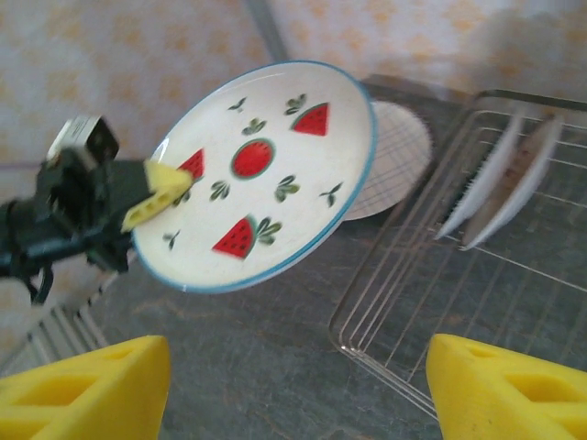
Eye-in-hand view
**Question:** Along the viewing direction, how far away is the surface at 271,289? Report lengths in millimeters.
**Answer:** ~567 mm

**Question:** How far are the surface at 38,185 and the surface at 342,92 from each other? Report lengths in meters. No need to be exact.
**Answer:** ~0.23 m

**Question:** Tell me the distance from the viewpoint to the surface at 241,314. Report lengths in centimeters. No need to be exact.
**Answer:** ~56 cm

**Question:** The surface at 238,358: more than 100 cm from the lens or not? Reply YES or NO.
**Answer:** NO

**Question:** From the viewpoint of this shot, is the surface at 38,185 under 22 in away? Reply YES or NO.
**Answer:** YES

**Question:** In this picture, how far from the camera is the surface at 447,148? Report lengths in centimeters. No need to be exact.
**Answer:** ~58 cm

